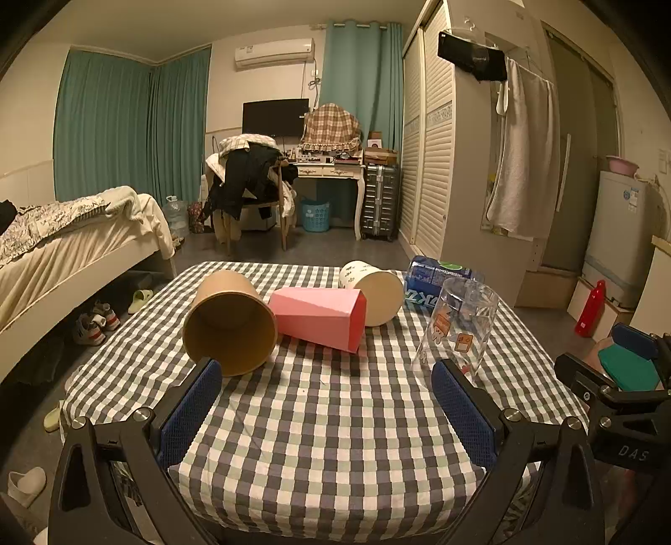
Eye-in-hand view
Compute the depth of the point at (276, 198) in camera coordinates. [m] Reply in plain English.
Maybe 1.87 meters.
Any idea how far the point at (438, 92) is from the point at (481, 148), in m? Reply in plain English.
Best guess: 0.66 meters.
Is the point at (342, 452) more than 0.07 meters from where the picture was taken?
yes
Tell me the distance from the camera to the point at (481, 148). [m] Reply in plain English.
Roughly 0.96 meters from the viewpoint.
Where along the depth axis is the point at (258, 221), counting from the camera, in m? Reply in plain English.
Roughly 2.41 meters.
